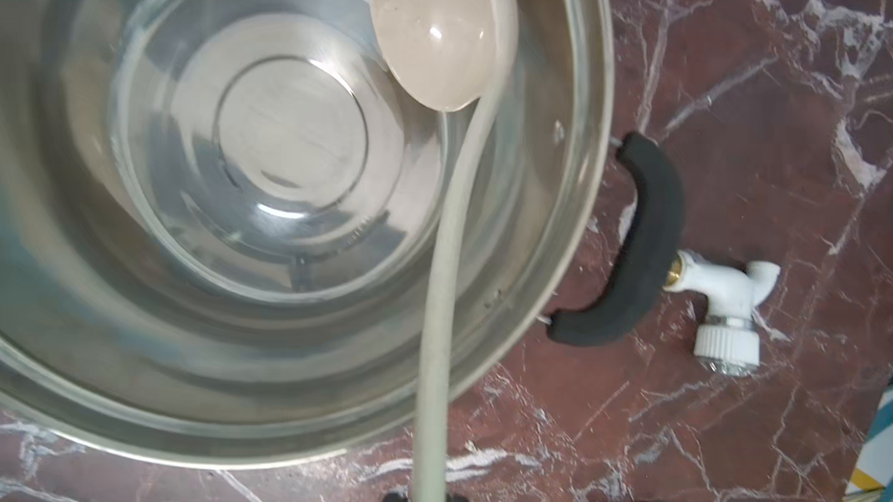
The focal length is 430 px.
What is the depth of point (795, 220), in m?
0.344
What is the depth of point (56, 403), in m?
0.138
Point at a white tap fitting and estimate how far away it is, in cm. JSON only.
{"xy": [727, 339], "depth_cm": 30.1}
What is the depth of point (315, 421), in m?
0.162
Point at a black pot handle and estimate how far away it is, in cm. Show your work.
Position in the image: (592, 325)
Edge pixels: (589, 346), (665, 156)
Size in pixels = sqrt((665 - 589)**2 + (346 - 156)**2) = 205 px
True size ~ 7.8 cm
Distance from the camera = focal length * true size / size in pixels = 430 * 7.8 / 205 = 16.4 cm
